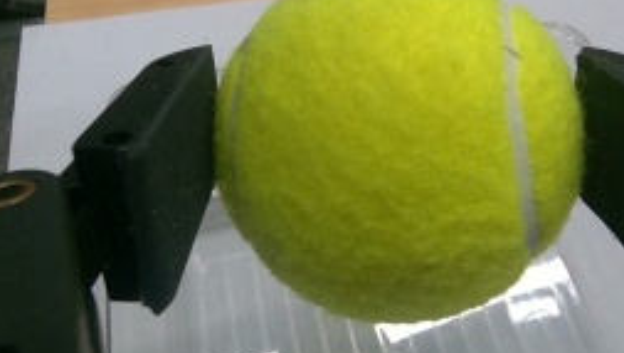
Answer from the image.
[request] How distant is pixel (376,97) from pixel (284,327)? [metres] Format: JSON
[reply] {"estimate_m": 0.15}
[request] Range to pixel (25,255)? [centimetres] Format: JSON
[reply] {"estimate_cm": 7}
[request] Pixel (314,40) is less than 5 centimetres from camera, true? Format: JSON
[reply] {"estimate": false}
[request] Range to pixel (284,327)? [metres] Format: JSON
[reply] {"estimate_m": 0.20}
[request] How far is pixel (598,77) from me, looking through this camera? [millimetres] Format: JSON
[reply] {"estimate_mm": 90}
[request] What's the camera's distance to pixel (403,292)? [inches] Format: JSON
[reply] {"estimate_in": 3}
